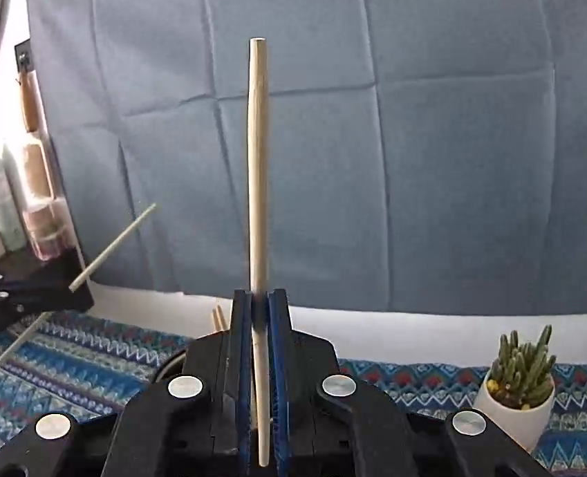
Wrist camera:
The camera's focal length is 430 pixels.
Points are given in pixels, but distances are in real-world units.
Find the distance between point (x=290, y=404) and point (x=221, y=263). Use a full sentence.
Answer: The estimated distance from point (x=221, y=263) to point (x=290, y=404) is 569 mm.
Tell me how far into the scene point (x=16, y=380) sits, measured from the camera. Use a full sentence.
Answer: The depth of point (x=16, y=380) is 492 mm.
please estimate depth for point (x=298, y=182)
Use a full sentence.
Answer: Point (x=298, y=182) lies at roughly 537 mm from the camera.
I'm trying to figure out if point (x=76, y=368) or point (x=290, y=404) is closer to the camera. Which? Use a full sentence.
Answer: Weighing point (x=76, y=368) against point (x=290, y=404) for camera distance, the nearer is point (x=290, y=404).
